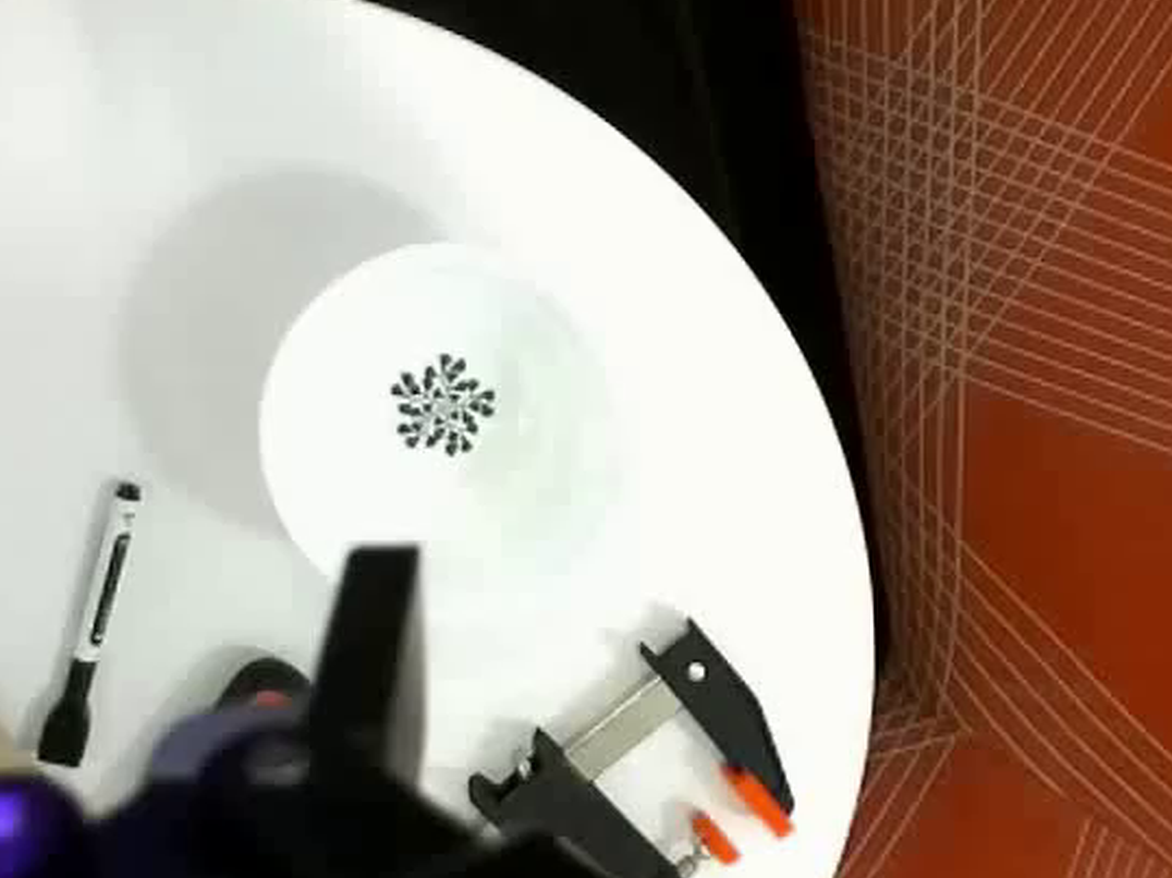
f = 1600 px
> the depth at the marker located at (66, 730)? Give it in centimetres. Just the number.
66.9
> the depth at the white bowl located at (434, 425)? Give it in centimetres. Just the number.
68.0
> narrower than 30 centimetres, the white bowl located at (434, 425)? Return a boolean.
true
